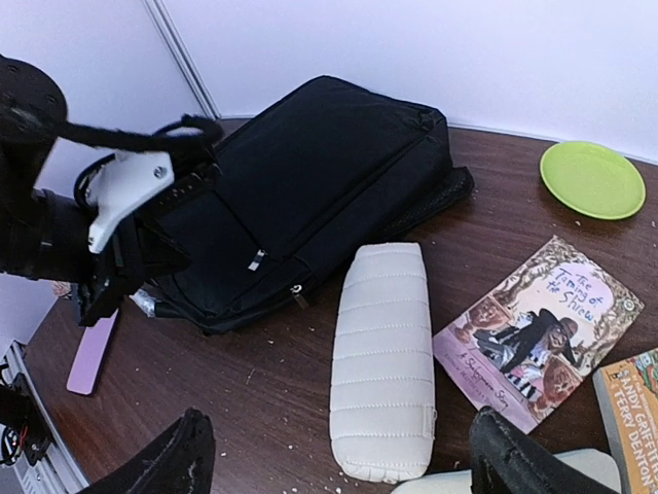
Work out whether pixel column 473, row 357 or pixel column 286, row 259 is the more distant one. pixel column 286, row 259
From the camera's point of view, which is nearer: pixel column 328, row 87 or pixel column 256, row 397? pixel column 256, row 397
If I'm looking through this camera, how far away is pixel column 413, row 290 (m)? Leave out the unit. 0.303
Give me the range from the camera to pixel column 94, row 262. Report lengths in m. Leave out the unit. 0.186
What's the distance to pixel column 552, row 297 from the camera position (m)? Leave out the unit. 0.294
